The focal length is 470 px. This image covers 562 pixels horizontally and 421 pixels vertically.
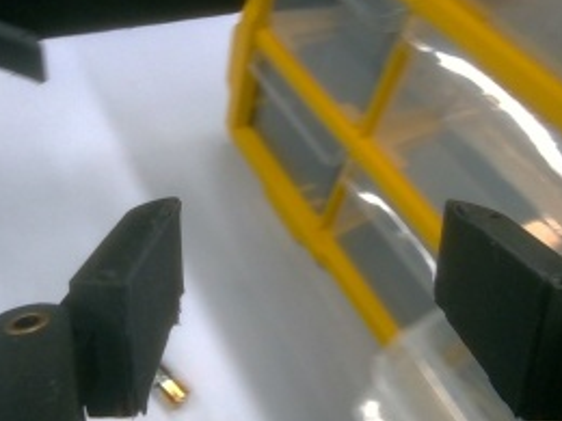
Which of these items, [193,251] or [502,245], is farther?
[193,251]

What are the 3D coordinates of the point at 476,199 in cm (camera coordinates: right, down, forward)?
(9.5, -0.5, 23.0)

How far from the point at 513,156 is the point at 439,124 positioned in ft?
0.138

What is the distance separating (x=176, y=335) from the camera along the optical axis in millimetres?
306

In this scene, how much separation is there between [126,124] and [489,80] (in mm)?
313

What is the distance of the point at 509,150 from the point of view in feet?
0.676

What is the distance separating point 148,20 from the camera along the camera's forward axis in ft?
1.682

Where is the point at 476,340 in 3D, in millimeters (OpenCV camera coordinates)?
(36, 24, 88)

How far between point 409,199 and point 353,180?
0.142ft

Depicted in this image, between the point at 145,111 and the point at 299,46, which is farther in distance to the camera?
the point at 145,111

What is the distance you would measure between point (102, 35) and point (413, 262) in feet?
1.315

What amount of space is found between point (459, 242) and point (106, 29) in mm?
501

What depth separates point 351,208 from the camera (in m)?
0.320

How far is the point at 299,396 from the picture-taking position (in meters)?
0.299

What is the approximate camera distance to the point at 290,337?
0.321 m

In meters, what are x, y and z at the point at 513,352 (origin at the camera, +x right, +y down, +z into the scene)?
(0.038, 0.023, 0.078)

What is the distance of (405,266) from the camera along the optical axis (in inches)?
11.49

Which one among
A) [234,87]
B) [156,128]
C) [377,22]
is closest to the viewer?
[377,22]

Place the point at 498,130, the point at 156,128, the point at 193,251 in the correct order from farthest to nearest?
the point at 156,128, the point at 193,251, the point at 498,130

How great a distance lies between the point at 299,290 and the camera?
0.345 metres

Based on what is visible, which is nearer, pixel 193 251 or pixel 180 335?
pixel 180 335

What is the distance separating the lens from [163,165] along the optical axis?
39.2cm

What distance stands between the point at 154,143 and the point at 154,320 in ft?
1.138
